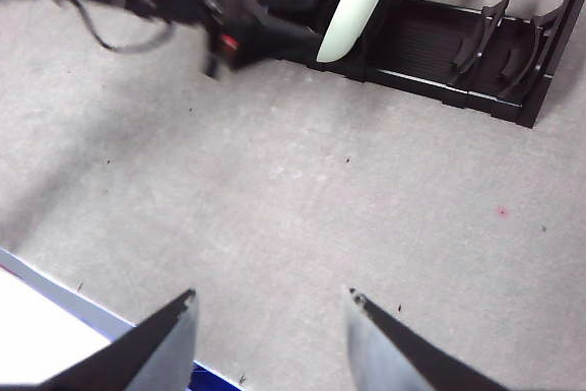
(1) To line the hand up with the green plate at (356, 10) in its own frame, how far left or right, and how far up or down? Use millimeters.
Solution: Right: 67 millimeters; up: 91 millimeters.
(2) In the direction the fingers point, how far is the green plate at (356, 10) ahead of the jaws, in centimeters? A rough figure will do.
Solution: 33 centimeters.
